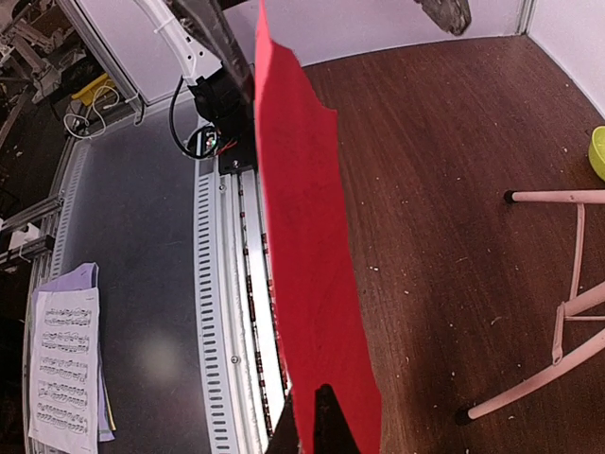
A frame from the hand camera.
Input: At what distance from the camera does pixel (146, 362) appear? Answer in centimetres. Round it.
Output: It's 40 cm away.
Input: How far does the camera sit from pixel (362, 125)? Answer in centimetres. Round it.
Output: The depth is 53 cm.
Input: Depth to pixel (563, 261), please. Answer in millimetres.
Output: 356 mm or so.
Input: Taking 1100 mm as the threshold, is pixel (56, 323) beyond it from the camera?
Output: No
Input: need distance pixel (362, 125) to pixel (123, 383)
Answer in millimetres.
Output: They're about 572 mm apart.
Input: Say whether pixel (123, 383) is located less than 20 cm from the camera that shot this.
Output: No
